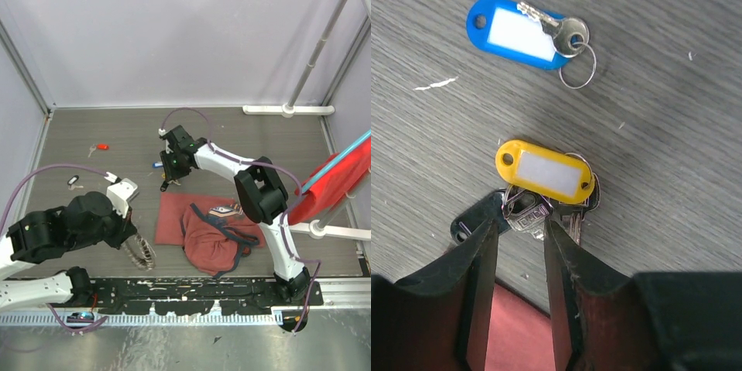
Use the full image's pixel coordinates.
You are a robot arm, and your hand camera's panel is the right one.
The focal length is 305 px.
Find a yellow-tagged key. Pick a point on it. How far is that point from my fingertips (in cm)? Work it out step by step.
Where the fingertips would meet: pixel (520, 225), depth ≈ 14.9 cm
Yellow-tagged key: pixel (544, 172), depth ≈ 14.1 cm
Ahead = object depth − fingertip depth = 14.1 − 14.9 = -0.8 cm
Right of the fingertips ≈ 1.1 cm
Down from the fingertips ≈ -2.6 cm
Straight-line distance = √(ahead² + right² + down²) = √((-0.8)² + 1.1² + (-2.6)²) = 2.9 cm
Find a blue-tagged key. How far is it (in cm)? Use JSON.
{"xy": [513, 32], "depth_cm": 12.6}
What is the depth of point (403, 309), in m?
0.04
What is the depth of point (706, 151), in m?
0.13
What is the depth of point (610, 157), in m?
0.14
